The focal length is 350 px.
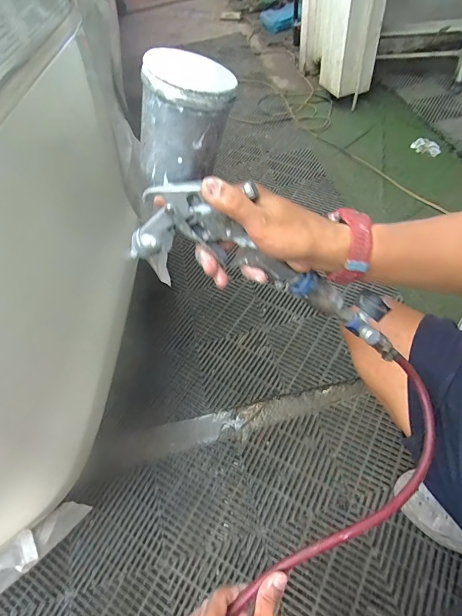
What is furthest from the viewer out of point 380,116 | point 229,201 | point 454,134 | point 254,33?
point 254,33

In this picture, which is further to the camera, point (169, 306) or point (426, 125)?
point (426, 125)

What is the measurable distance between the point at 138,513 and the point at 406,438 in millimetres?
588

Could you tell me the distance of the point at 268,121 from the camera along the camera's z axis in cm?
155.8

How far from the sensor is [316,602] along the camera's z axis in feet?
2.10

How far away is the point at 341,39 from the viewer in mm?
1402

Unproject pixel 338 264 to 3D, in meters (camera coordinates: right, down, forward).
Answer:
(0.107, -0.043, 0.346)

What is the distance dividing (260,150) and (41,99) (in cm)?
93.7

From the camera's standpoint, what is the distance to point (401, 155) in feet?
4.33

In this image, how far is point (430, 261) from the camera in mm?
340

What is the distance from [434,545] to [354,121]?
4.950 ft

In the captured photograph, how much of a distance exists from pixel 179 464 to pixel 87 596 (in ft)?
0.96

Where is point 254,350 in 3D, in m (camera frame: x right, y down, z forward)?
(0.065, 0.116, 0.959)

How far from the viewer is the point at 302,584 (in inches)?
25.78

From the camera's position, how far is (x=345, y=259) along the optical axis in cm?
33.8

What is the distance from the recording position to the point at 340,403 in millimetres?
840

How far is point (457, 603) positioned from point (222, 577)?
0.42 m

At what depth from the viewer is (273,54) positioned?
2.01 meters

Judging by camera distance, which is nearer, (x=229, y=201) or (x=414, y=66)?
(x=229, y=201)

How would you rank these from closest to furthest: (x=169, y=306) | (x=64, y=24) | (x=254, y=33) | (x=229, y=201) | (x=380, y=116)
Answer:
(x=229, y=201) < (x=64, y=24) < (x=169, y=306) < (x=380, y=116) < (x=254, y=33)

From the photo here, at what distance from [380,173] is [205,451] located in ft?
3.70

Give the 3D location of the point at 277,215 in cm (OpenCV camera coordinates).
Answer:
(4.2, -8.3, 31.3)

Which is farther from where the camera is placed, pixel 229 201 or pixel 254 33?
pixel 254 33
